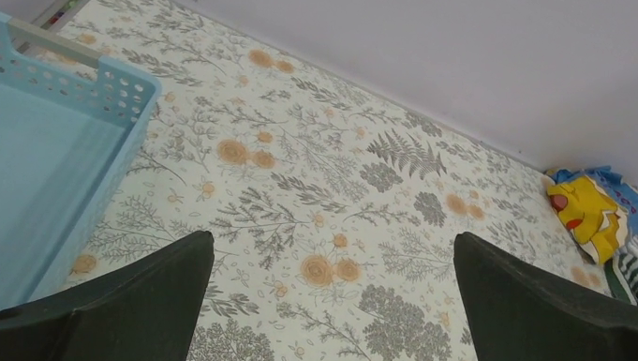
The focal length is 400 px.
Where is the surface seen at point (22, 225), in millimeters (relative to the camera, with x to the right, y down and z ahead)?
(-263, 40, 368)

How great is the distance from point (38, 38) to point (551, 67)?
2.349ft

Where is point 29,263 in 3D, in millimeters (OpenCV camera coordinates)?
(-247, 71, 353)

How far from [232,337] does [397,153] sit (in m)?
0.389

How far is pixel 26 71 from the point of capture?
42.4cm

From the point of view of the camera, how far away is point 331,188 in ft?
1.793

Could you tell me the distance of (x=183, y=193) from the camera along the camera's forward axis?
1.483ft

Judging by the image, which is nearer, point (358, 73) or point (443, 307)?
point (443, 307)

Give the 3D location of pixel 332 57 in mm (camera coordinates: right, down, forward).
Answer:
(24, -211, 699)

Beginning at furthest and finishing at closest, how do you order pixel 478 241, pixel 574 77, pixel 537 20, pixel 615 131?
1. pixel 615 131
2. pixel 574 77
3. pixel 537 20
4. pixel 478 241

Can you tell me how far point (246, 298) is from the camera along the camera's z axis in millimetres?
413

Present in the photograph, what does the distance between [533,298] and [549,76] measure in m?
0.717

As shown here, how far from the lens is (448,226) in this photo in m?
0.599

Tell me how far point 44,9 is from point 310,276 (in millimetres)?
504

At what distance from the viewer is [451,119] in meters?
0.767

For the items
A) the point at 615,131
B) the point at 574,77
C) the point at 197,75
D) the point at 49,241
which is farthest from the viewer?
the point at 615,131

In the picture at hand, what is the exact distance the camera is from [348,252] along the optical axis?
49.8 centimetres

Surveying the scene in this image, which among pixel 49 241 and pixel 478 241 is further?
pixel 49 241

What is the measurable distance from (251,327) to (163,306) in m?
0.310

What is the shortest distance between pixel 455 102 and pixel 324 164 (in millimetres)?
325

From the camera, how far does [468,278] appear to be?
0.130 m

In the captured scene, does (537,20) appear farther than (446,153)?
No

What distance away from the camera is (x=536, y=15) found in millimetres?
601
